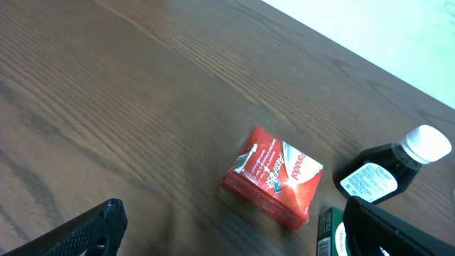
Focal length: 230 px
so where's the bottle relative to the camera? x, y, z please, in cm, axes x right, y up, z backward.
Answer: [15.0, -4.9, -23.1]
